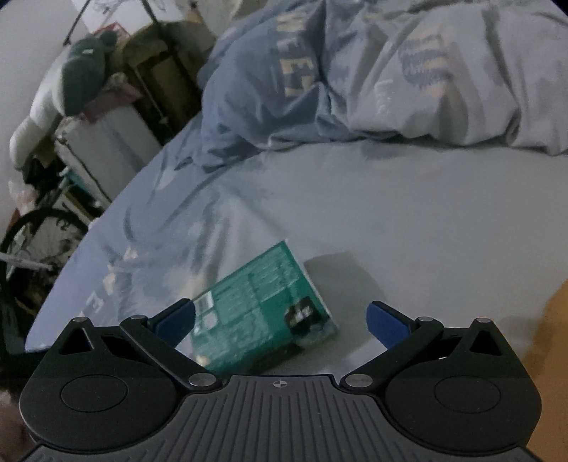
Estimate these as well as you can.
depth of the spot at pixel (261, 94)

That's 45.4cm.

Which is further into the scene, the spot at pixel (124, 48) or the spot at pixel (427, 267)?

The spot at pixel (124, 48) is further away.

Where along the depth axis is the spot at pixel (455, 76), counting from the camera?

28.4cm, roughly.

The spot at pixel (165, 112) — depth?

The depth is 100.1cm.

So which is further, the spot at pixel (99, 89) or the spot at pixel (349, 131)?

The spot at pixel (99, 89) is further away.

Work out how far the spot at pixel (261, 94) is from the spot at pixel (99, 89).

That's roughly 57.6cm.

